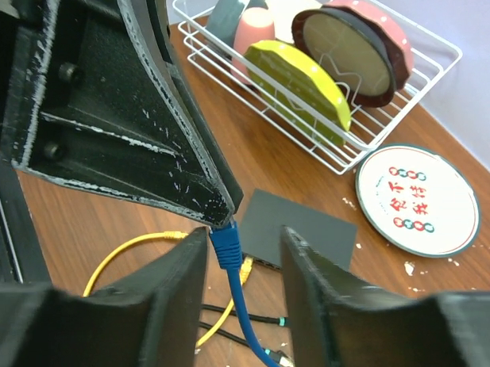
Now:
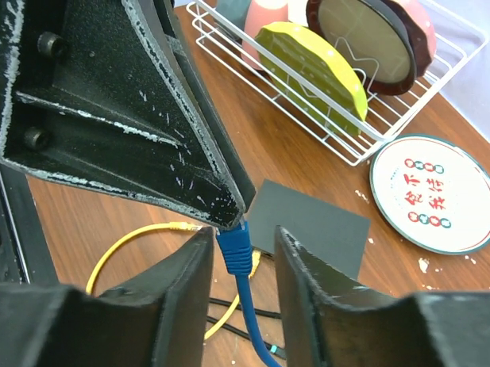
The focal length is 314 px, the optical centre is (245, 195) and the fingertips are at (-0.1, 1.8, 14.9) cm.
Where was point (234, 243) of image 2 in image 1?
[225, 240]
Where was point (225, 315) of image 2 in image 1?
[219, 320]
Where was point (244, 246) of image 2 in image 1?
[234, 242]
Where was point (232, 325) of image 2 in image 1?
[226, 330]
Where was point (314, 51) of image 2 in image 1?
[298, 67]
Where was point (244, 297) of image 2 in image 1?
[237, 298]
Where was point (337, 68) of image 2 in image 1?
[321, 83]
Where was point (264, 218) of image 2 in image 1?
[256, 225]
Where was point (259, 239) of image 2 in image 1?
[251, 246]
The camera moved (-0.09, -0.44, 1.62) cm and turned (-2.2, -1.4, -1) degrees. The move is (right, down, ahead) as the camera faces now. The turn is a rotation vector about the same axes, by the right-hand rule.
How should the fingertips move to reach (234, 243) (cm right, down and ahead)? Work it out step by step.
In image 1: (225, 240)
Lens distortion: small
Without the rotation = (225, 240) rotated by (2.2, 1.4, 1) degrees = (232, 227)
Parallax in y = 227 - 243 = -16 px
Pixels from centre = 227 - 195 = 32 px
Depth = (focal length × move down - pixels from centre × move ahead) / parallax = (314 × (-0.44) - 32 × 1.62) / (-16) = (-138.16 - 51.84) / (-16) = -190 / (-16) = 11.9 cm
Right of the camera = (x - centre x) × depth / focal length = (234 - 245) × 11.9 / 314 = -0.4 cm
Down from the camera = (y - centre y) × depth / focal length = (243 - 195) × 11.9 / 314 = 1.8 cm
Offset = (right, down, depth) - fingertips = (-0.4, 1.8, 11.9) - (-0.1, 1.8, 14.9) = (-0.3, 0.0, -3.0) cm
Between the fingers? no
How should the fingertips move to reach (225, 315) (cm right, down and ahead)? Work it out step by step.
In image 1: (219, 320)
Lens distortion: small
Without the rotation = (219, 320) rotated by (2.2, 1.4, 1) degrees = (225, 306)
Parallax in y = 306 - 315 = -9 px, too small to triangulate
Depth ≈ 37.4 cm
Right of the camera = (x - centre x) × depth / focal length = (225 - 245) × 37.4 / 314 = -2.4 cm
Down from the camera = (y - centre y) × depth / focal length = (315 - 195) × 37.4 / 314 = 14.3 cm
Offset = (right, down, depth) - fingertips = (-2.4, 14.3, 37.4) - (-0.1, 1.8, 14.9) = (-2.3, 12.5, 22.5) cm
Between the fingers? no
